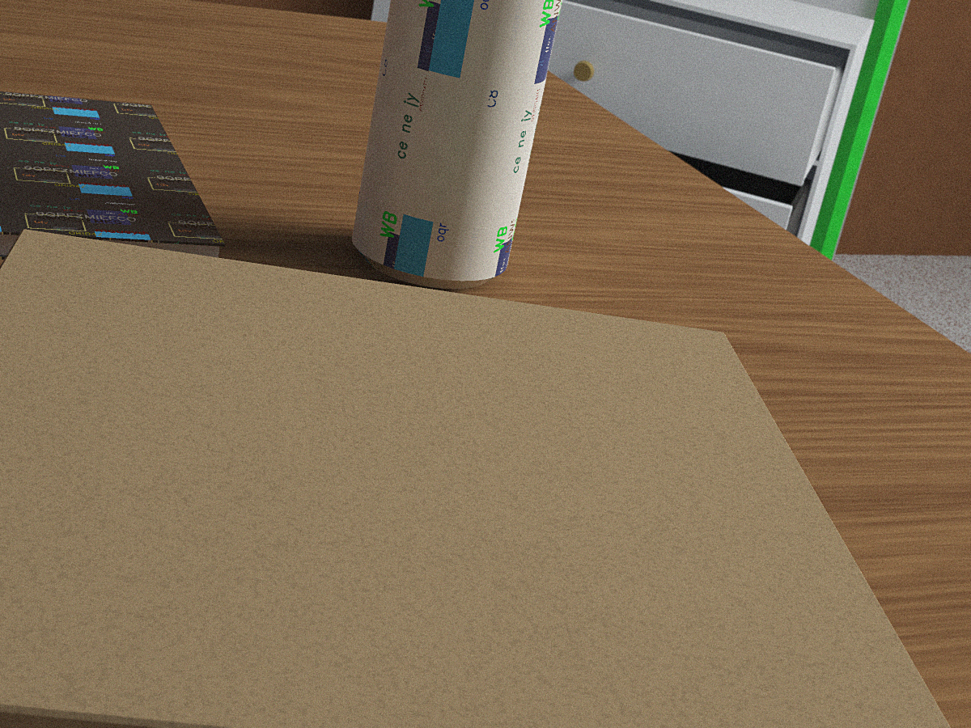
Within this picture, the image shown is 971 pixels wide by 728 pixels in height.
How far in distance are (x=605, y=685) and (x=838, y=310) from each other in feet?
1.422

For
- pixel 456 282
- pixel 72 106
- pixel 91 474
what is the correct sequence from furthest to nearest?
pixel 72 106 > pixel 456 282 > pixel 91 474

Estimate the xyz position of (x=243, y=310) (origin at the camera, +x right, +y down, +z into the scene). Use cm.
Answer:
(-6.2, -1.4, 38.8)

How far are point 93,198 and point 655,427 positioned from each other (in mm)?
303

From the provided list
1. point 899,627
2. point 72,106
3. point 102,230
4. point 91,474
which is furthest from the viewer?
point 72,106

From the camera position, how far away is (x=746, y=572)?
12.30 inches

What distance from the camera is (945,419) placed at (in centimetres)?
57.5

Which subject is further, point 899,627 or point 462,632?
point 899,627

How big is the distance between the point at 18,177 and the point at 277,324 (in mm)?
256

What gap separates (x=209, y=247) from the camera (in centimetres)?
57.1

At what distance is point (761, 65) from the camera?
6.377 feet

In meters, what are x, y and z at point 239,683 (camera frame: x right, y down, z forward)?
(-0.040, 0.052, 0.247)

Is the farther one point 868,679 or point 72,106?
point 72,106

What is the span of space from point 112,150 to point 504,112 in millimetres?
183

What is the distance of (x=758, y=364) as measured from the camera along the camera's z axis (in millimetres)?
591

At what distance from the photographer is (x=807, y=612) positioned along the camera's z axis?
302 millimetres

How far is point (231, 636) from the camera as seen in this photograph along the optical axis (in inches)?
10.16

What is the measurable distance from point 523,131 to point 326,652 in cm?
35.5

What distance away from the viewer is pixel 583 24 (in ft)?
6.555

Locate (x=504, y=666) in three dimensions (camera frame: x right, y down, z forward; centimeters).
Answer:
(0.3, 5.3, 26.5)

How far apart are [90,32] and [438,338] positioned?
55.6cm

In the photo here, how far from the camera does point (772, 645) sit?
288 mm

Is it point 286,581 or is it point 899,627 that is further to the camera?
point 899,627
